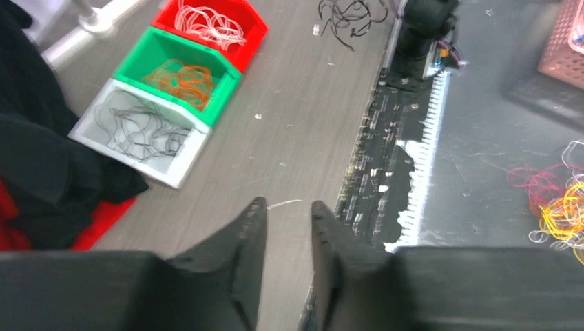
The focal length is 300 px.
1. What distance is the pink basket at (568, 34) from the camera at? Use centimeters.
52.9 centimeters.
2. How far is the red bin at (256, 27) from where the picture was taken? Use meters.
0.578 meters.
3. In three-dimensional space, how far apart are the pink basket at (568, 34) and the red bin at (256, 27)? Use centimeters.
56.7 centimeters.
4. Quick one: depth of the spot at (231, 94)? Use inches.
22.3 inches.
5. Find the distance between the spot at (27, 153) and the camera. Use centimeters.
25.3 centimeters.
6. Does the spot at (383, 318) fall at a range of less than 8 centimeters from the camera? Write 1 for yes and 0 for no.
1
